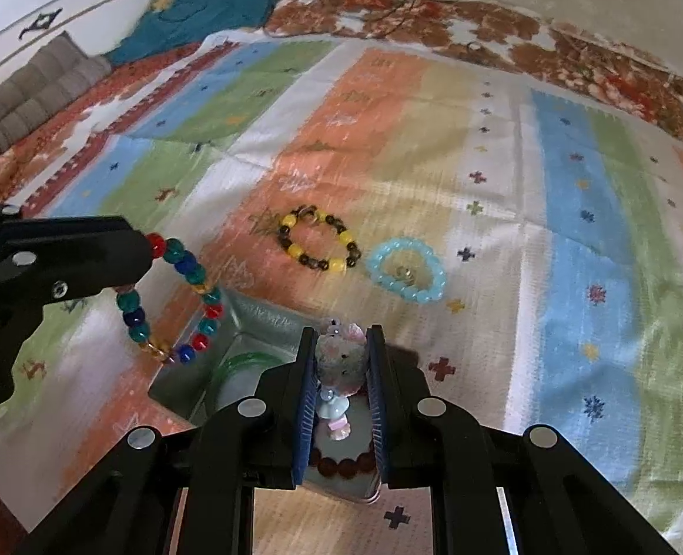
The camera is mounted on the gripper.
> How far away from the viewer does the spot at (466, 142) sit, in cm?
41.5
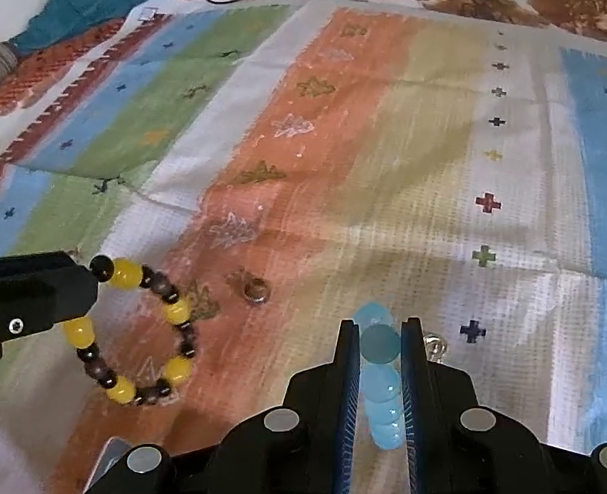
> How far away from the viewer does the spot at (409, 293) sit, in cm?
28.9
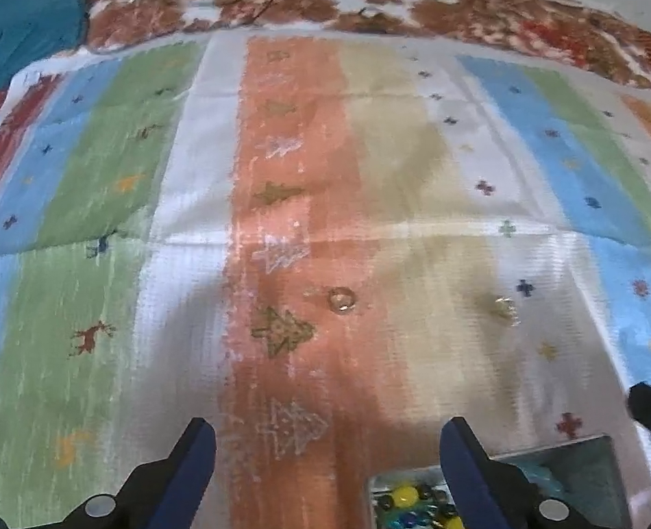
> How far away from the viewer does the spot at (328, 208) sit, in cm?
34.9
